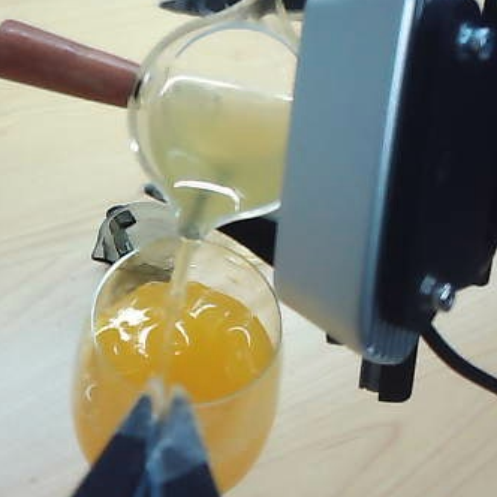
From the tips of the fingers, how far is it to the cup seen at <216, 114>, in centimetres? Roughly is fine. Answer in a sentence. I estimate 11 cm.
